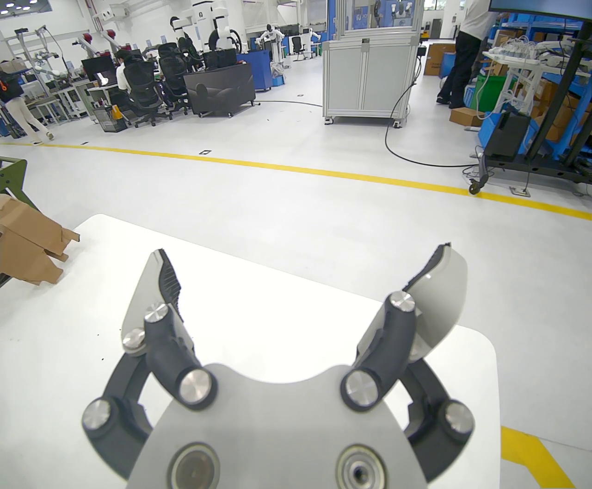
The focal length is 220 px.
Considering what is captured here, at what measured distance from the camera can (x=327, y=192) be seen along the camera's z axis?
5.368 feet

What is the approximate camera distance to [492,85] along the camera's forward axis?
2270mm

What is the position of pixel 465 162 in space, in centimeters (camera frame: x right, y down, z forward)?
(155.9, -59.6, 178.7)

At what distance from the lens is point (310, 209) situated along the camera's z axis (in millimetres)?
1506

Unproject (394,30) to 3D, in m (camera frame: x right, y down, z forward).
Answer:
(1.065, -1.941, 1.965)

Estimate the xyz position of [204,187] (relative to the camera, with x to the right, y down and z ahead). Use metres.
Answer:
(-0.678, -0.373, 1.839)

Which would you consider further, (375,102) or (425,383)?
(375,102)

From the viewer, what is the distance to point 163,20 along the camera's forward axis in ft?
15.756

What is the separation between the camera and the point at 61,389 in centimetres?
31.4

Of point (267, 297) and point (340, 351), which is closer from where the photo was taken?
point (340, 351)

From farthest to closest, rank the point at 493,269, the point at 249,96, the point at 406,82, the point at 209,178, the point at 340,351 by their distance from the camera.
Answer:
the point at 249,96
the point at 406,82
the point at 209,178
the point at 493,269
the point at 340,351

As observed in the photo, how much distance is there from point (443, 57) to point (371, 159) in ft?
12.704

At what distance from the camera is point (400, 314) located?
0.228ft

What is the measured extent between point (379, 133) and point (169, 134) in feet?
8.878

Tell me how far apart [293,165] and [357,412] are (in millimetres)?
2050

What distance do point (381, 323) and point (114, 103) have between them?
4.275 m

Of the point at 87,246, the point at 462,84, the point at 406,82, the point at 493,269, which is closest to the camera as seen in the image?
the point at 87,246

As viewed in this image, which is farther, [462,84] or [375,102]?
[462,84]

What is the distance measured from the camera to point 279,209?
5.045ft

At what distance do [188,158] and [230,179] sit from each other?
753mm

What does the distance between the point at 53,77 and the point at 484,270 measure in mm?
6333

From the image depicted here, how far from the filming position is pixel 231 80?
10.220ft

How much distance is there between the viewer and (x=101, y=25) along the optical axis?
5077 millimetres
